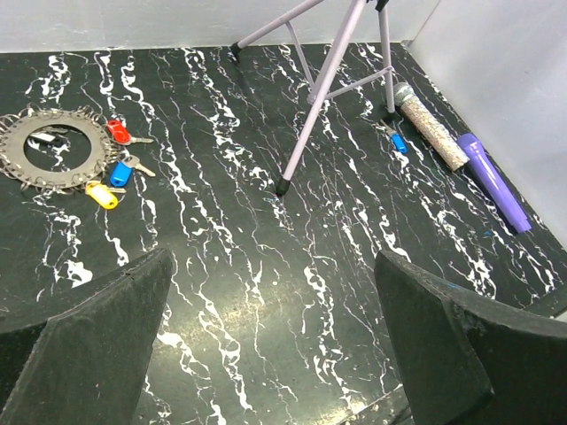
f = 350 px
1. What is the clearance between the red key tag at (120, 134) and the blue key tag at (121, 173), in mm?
39
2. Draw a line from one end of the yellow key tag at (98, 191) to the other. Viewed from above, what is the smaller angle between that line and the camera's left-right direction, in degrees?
35
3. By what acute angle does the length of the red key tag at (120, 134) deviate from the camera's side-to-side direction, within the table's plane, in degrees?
49
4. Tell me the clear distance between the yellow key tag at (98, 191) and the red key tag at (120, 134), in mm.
81
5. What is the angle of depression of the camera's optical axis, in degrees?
55
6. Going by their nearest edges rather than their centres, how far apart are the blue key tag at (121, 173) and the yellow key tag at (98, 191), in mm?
11
